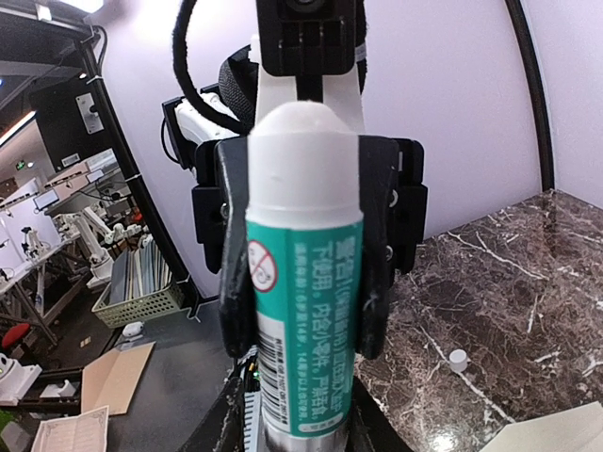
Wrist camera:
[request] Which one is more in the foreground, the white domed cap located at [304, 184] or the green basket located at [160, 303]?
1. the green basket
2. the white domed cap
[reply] 2.
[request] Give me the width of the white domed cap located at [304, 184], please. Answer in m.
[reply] 0.020 m
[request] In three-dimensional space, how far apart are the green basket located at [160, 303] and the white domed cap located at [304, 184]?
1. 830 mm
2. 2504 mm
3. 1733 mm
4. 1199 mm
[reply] 1.
